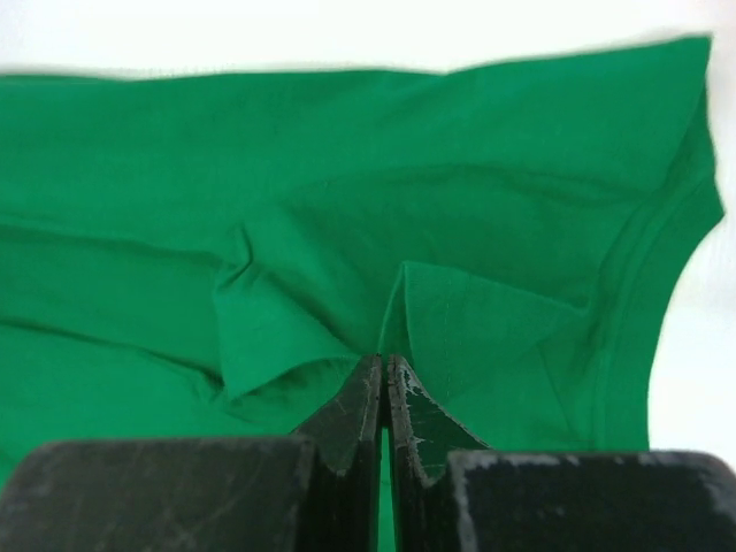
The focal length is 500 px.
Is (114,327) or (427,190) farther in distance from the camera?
(114,327)

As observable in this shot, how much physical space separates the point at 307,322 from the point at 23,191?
6.99 inches

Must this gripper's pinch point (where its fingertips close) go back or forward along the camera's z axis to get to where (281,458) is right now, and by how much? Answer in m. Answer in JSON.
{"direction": "back", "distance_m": 0.114}

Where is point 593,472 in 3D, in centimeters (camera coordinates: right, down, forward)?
(1.5, 1.3, 3.1)

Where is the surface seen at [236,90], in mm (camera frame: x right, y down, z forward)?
(-66, -93, 255)

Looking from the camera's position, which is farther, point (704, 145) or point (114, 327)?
point (114, 327)

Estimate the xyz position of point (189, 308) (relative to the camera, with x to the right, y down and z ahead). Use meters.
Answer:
(-0.097, 0.018, 0.275)

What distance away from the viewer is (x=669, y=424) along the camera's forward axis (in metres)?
0.239

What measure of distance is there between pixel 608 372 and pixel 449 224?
0.108 metres

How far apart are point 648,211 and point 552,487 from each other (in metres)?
0.237

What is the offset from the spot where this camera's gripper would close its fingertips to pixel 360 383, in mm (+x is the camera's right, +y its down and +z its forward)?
(-7, -4, -34)

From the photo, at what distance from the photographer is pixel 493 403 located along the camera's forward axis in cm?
25.1

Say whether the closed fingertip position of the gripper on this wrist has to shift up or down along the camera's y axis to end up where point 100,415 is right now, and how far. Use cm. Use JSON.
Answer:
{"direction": "down", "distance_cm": 5.2}

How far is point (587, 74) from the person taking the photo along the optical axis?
0.227m

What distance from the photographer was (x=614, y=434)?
0.800 ft

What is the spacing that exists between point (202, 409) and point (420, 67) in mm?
213

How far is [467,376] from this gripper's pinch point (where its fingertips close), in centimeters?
9.3

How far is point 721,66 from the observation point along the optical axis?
0.713ft

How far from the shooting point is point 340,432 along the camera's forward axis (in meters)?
0.085

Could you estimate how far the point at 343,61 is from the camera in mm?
246

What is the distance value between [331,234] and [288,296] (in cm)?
3.9

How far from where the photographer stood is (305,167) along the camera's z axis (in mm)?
255

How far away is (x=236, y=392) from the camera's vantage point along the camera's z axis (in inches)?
9.91

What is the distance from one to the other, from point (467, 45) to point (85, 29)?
7.78 inches
